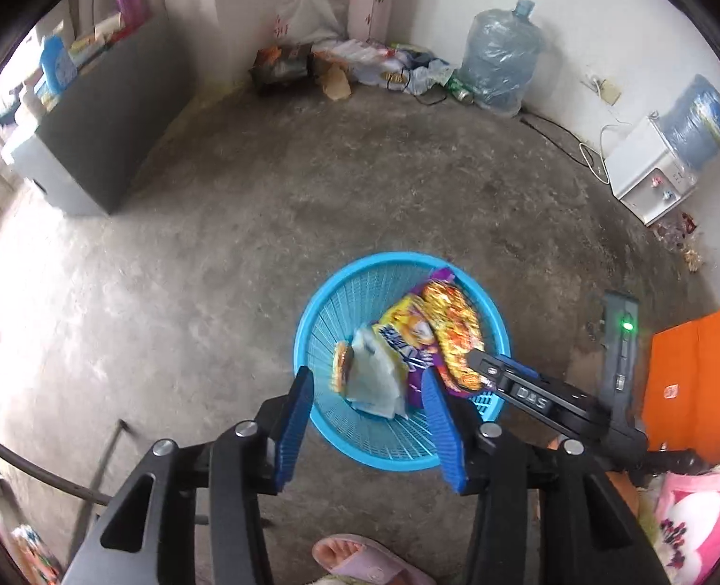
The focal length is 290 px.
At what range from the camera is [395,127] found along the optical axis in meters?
0.719

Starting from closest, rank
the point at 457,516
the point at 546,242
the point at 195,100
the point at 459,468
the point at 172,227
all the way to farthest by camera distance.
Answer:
1. the point at 459,468
2. the point at 457,516
3. the point at 172,227
4. the point at 546,242
5. the point at 195,100

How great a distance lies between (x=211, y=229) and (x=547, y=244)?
0.822 metres

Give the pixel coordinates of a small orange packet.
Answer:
(342, 365)

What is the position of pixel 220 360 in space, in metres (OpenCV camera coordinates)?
(-0.261, 0.125, 0.488)

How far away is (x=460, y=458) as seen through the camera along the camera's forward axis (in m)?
0.071

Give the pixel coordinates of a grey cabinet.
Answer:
(106, 131)

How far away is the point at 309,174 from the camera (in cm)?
63.7

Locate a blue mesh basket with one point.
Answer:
(331, 300)

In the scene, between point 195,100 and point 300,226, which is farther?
point 195,100

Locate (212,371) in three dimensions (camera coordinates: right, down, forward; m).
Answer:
(-0.278, 0.145, 0.479)

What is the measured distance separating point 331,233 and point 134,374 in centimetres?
52.8

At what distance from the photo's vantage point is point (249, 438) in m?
0.077

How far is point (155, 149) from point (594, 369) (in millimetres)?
1403

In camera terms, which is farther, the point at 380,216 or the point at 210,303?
the point at 380,216

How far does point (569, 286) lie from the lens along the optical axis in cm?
60.2

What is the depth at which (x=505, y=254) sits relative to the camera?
609 mm

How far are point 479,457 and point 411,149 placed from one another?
761mm

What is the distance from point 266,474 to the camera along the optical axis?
0.067 m

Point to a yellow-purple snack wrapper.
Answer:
[451,328]

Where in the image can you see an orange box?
[693, 375]

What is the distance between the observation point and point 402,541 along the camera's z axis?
396 millimetres

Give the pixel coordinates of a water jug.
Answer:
(500, 56)
